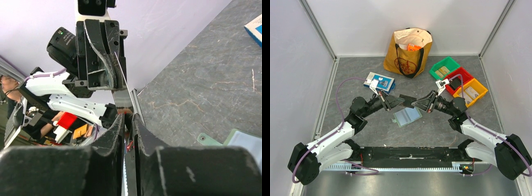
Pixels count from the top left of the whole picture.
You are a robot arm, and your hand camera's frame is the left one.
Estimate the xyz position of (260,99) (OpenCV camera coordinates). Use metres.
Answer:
(0.266, 0.002, 0.323)

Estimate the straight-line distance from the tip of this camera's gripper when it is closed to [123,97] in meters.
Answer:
0.028

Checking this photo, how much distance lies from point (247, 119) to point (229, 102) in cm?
6.2

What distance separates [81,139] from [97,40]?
854mm

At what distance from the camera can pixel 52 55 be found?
0.305m

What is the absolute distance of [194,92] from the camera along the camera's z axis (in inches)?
18.97

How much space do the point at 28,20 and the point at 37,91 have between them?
1.131 ft

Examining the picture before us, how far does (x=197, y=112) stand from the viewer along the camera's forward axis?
0.431 metres

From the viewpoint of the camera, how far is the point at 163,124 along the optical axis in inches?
20.06

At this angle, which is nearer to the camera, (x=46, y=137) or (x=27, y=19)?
(x=27, y=19)

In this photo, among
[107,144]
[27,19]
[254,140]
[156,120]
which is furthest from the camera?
[27,19]

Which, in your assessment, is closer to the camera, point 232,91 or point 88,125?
point 232,91

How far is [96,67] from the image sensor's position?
0.232m

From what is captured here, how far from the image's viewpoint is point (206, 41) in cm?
58.9

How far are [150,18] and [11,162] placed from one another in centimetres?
74.1

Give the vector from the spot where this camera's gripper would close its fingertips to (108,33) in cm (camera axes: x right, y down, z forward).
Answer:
(-2.9, -10.8, 7.4)

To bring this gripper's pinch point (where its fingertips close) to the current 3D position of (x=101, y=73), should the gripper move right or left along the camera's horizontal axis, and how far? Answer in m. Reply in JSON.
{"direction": "left", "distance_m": 0.036}

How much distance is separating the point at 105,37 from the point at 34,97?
38.8 cm

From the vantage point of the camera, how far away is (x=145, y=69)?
2.588ft

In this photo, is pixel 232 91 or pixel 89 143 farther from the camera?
pixel 89 143

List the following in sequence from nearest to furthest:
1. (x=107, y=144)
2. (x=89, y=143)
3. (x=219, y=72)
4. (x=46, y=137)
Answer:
1. (x=107, y=144)
2. (x=219, y=72)
3. (x=89, y=143)
4. (x=46, y=137)

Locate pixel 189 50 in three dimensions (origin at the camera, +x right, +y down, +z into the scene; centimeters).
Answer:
(23.7, -19.2, 64.1)

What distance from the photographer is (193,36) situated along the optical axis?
27.34 inches

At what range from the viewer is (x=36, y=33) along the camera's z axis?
65.3 centimetres

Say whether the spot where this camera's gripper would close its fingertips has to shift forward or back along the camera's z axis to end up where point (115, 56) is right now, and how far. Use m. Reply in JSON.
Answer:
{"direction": "forward", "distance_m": 0.050}

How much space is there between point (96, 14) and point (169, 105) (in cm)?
37.9

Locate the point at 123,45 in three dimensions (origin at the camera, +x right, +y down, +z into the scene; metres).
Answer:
(-0.012, -0.087, 0.261)
